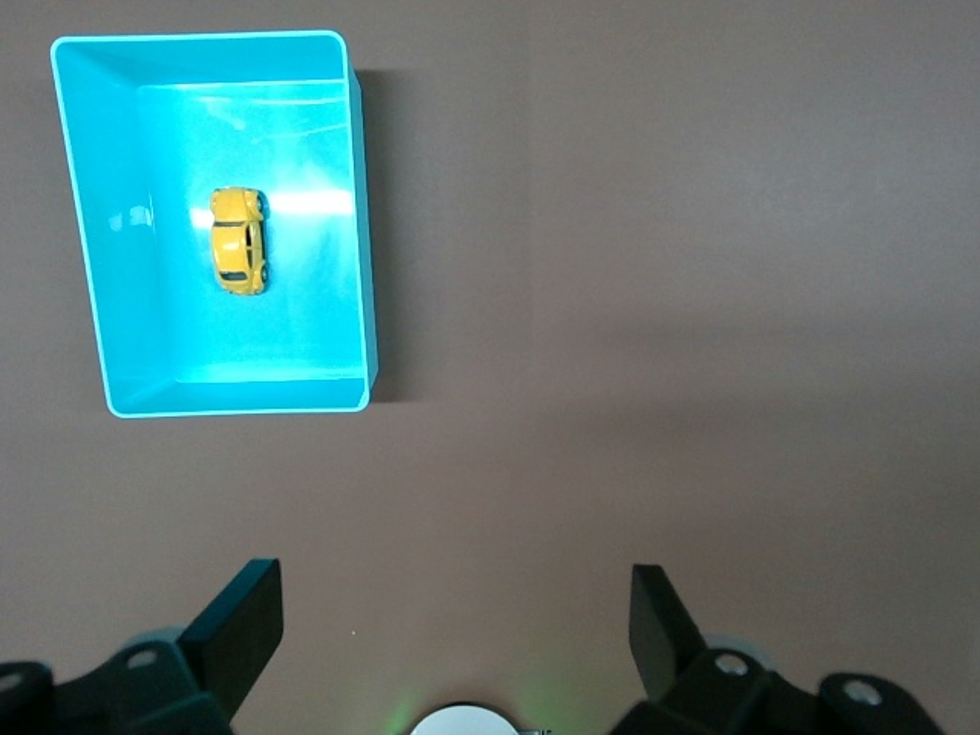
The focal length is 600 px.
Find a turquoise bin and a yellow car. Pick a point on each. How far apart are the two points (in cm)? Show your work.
Turquoise bin: pixel (172, 118), depth ≈ 58.5 cm
Yellow car: pixel (236, 238), depth ≈ 57.5 cm
Gap in the image plane ≈ 14.0 cm
Depth gap = 58.5 - 57.5 = 1.0 cm
Distance = sqrt(gap in the image plane^2 + depth gap^2) = sqrt(14.0^2 + 1.0^2) = 14.0 cm
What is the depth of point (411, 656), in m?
0.71
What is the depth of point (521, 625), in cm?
69.9
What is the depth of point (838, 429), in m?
0.66
